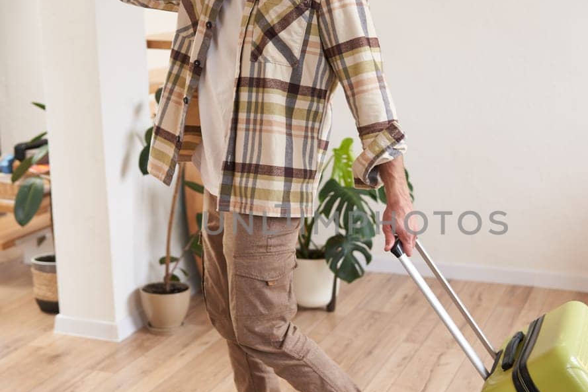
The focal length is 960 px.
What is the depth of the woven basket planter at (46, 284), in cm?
387.1
